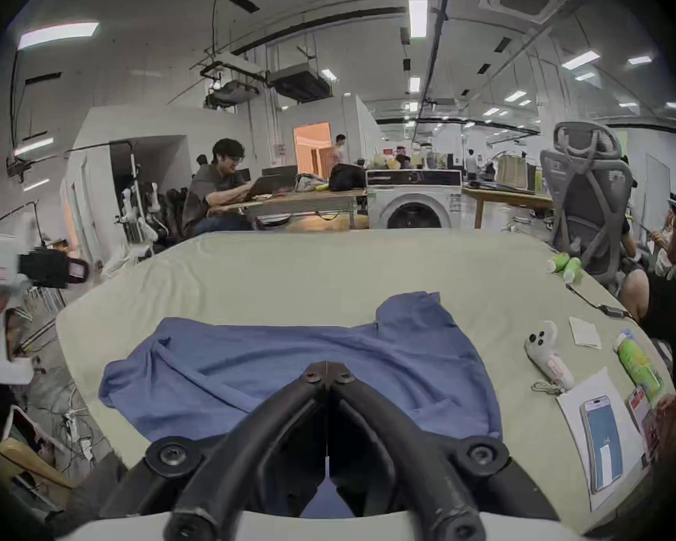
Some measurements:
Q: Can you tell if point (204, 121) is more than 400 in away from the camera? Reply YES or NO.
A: NO
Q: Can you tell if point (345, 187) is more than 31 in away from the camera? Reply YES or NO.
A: YES
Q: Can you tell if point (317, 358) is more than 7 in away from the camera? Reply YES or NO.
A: YES
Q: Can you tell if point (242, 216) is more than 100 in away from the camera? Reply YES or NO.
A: NO
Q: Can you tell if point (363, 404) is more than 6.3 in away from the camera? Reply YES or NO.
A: NO
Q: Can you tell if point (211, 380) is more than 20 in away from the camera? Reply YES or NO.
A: NO
